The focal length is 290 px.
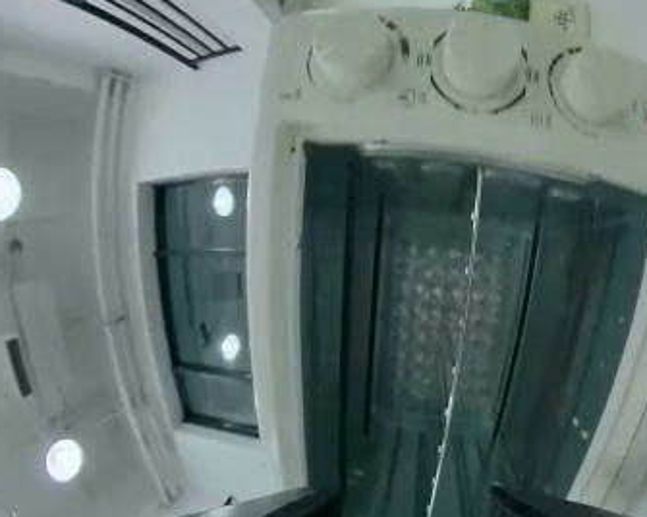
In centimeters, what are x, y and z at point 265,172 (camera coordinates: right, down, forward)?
(-3.2, -4.7, 17.0)

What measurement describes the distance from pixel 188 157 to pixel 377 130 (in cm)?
376.2

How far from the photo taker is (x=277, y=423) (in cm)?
17.3

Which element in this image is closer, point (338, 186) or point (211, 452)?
point (338, 186)

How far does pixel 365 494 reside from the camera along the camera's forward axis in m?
0.237

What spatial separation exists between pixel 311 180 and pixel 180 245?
4.150 metres

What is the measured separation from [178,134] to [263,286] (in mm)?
3929

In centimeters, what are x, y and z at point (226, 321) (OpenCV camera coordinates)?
(-124.4, 74.4, 373.2)

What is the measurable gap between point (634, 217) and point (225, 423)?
475.5 cm

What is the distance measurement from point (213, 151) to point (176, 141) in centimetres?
56.4

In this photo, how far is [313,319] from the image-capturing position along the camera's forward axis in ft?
0.661

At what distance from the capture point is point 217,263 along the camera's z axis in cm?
371.7

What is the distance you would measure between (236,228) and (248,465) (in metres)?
3.093

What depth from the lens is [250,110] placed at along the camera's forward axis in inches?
122.80

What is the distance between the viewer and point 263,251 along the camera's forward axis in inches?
6.74

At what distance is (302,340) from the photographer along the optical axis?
18.0 cm

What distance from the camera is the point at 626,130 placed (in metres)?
0.104

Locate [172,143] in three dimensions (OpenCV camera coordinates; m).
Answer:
(-1.748, -1.368, 3.464)

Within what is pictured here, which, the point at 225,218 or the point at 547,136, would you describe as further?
the point at 225,218

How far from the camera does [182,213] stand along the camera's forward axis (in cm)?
385.3

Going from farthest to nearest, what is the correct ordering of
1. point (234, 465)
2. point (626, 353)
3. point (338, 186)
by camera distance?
1. point (234, 465)
2. point (338, 186)
3. point (626, 353)

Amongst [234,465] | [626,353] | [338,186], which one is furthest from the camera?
[234,465]
